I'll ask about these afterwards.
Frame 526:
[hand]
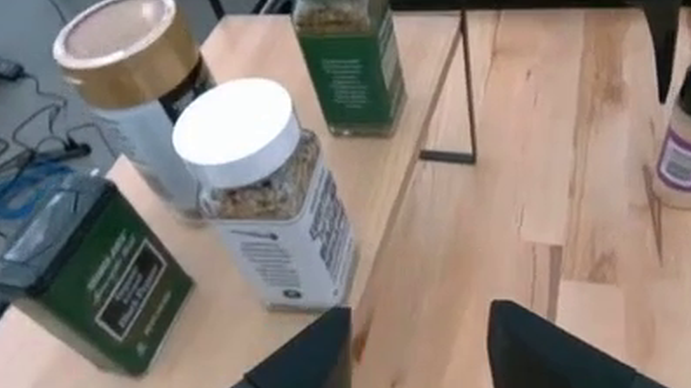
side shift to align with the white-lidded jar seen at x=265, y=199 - 0.049 metres to the left.
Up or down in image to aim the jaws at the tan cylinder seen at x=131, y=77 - Up.
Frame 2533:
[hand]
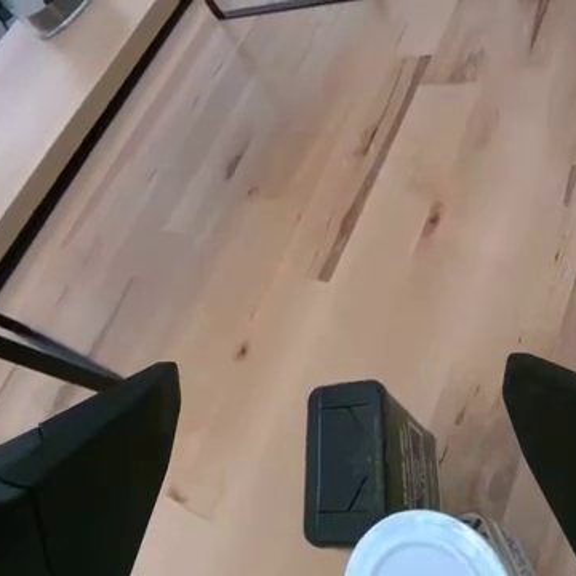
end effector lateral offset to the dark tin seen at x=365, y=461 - 0.016 metres to the right.
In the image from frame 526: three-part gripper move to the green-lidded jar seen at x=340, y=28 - 0.026 metres to the left, 0.058 metres up and 0.202 metres forward.
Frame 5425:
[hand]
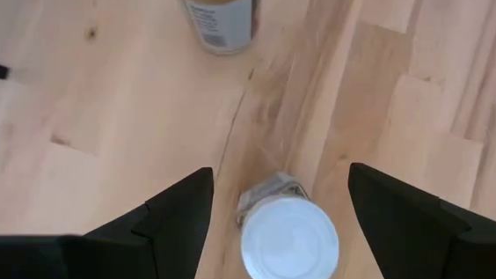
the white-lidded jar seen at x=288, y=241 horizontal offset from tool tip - 0.006 metres to the right.
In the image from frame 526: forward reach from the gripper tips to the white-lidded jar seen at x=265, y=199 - 0.102 metres.
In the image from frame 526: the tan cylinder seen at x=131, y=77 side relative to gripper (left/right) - Left.
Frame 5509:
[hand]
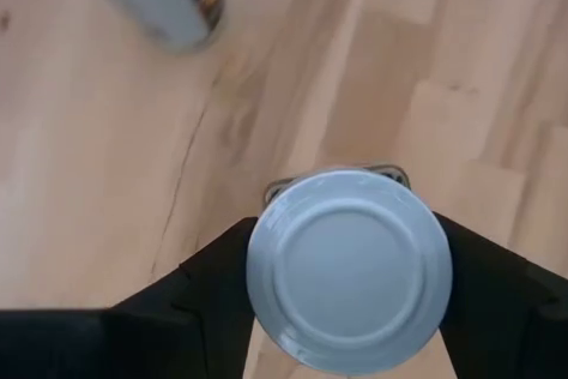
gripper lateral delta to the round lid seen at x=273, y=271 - 0.015 metres to the left.
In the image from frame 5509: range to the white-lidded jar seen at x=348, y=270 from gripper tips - 0.028 metres.
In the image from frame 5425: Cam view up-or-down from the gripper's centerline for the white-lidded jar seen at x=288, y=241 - Down.
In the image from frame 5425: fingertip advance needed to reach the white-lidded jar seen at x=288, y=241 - 0.008 metres.
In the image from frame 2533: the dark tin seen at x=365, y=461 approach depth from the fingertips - 0.053 metres.
